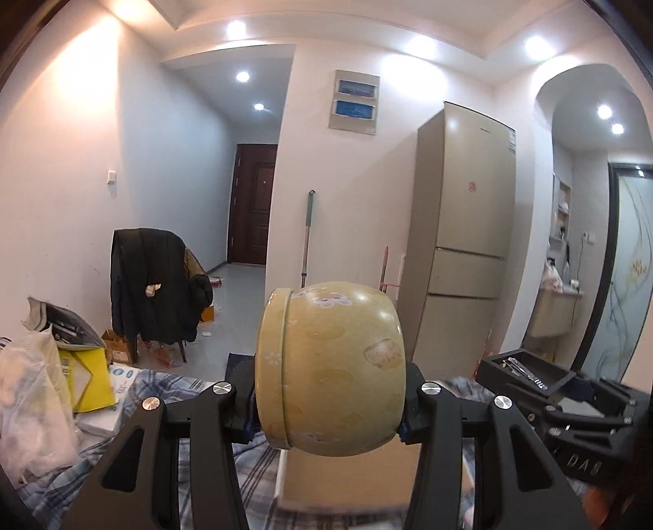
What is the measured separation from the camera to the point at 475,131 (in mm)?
1018

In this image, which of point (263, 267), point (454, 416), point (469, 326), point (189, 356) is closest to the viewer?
point (454, 416)

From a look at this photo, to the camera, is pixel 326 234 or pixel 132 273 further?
pixel 326 234

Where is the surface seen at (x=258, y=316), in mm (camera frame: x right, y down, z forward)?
(-659, 407, 2371)

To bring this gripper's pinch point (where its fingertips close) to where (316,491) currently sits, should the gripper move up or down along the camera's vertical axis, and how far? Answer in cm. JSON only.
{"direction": "down", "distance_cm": 23.1}

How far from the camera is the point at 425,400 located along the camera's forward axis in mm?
73

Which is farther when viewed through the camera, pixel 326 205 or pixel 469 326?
pixel 326 205

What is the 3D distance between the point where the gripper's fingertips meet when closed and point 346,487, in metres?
0.257

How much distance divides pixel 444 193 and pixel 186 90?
271.1cm

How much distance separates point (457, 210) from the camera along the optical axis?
3.723 ft

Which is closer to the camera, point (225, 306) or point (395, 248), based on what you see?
point (395, 248)

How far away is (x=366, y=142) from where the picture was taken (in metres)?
1.497

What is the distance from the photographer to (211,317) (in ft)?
6.948

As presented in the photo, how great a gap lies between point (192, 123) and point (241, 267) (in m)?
2.507

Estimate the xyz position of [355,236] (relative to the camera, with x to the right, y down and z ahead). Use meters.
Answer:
(0.191, -0.259, 1.642)

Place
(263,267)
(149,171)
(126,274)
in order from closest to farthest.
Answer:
(126,274)
(149,171)
(263,267)

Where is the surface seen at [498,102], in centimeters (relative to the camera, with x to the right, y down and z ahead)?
(144.5, -145.1, 133.5)

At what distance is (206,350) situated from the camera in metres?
1.672

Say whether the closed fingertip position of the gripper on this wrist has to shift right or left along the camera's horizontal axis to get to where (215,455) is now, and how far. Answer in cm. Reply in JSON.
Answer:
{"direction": "left", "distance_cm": 2.8}

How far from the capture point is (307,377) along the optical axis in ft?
0.227

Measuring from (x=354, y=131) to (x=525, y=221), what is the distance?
131.7 cm

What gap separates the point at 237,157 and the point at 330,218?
322.8cm

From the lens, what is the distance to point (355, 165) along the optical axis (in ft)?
5.041

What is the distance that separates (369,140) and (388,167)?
0.750ft

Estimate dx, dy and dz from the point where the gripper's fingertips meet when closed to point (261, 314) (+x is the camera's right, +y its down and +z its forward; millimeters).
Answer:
(-649, 360, 2316)

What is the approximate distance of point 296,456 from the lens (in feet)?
0.901

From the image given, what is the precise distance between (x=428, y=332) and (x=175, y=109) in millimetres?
2955
